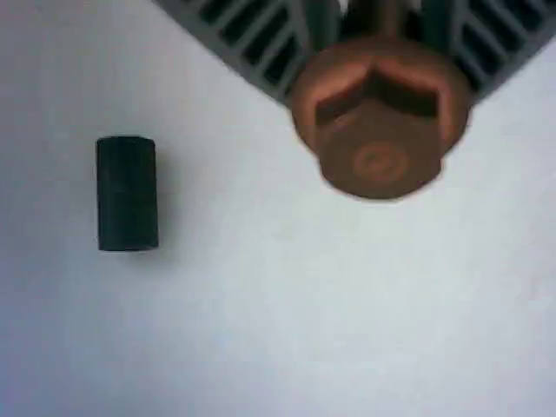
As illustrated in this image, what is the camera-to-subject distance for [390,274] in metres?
0.277

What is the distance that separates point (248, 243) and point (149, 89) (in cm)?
11.7

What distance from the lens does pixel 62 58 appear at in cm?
23.9

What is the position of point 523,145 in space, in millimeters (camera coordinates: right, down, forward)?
(173, -39, 269)

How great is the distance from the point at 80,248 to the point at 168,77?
12.4 cm

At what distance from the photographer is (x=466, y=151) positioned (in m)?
0.267

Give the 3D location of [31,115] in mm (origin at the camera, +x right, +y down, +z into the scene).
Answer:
(-145, -54, 244)

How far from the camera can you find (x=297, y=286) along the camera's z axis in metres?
0.273

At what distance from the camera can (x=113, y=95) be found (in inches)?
9.66

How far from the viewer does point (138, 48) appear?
242 millimetres

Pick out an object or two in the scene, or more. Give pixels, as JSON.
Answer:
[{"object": "loose black sleeve", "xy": [127, 194]}]

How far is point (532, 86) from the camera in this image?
263 mm

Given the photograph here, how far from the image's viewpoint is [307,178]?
0.263 metres

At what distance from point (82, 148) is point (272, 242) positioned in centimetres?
13.6

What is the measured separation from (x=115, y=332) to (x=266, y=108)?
181 mm
